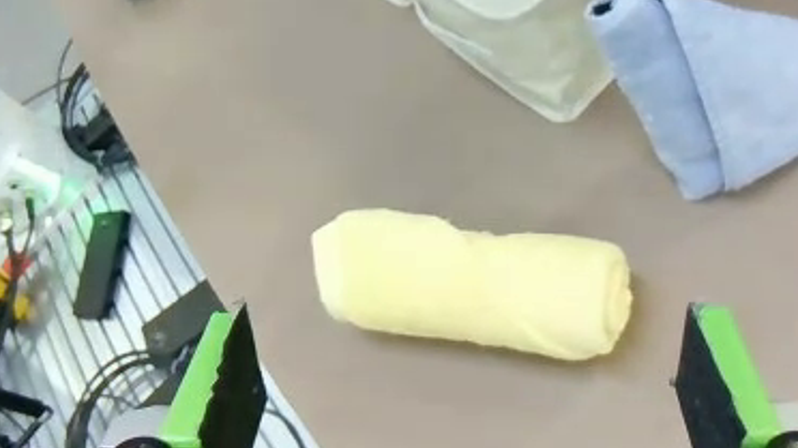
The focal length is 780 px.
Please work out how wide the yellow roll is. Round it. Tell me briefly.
Around 8 centimetres, I'd say.
